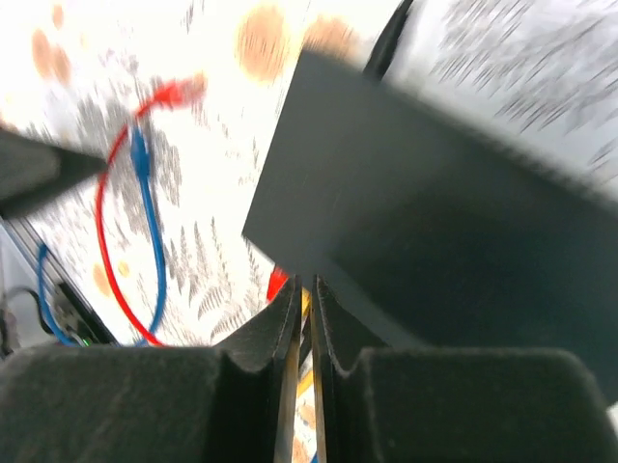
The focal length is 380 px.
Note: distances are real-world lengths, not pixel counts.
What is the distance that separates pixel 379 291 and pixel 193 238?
0.161 m

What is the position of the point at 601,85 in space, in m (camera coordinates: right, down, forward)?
(0.093, -0.048, 0.119)

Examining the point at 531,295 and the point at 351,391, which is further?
the point at 531,295

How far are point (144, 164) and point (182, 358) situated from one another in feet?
0.900

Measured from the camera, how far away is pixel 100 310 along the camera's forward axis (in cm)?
40.8

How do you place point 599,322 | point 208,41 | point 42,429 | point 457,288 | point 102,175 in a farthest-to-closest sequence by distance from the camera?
point 102,175 > point 208,41 > point 457,288 > point 599,322 > point 42,429

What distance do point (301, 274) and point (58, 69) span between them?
1.040ft

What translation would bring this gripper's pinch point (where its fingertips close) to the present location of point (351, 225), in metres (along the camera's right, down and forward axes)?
(0.019, -0.024, 0.008)

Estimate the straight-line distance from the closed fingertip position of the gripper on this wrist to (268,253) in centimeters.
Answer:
4.8

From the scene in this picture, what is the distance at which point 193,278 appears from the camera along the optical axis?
0.282 metres

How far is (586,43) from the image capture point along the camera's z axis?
11.9cm

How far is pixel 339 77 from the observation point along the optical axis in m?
0.145

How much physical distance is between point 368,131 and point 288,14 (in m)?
0.083

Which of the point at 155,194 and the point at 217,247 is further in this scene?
the point at 155,194

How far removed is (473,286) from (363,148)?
0.214 feet

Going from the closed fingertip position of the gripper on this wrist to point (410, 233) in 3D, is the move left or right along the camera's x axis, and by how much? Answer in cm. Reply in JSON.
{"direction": "right", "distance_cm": 3.9}

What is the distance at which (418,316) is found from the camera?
0.149m

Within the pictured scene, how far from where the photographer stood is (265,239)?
0.191 meters

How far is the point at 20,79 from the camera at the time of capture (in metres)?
0.391

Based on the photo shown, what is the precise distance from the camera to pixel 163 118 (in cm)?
25.9

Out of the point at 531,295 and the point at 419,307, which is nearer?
the point at 531,295

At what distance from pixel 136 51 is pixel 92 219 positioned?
0.591 feet

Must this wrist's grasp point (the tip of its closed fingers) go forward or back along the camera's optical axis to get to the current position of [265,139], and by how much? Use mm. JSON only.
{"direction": "forward", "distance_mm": 59}

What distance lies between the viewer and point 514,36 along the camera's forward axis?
12.9 centimetres

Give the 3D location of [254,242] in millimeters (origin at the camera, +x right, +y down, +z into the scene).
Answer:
(-28, 3, 196)

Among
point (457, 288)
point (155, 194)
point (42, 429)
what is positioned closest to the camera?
point (42, 429)

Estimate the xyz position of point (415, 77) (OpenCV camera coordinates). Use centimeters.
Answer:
(4.3, -6.4, 15.2)
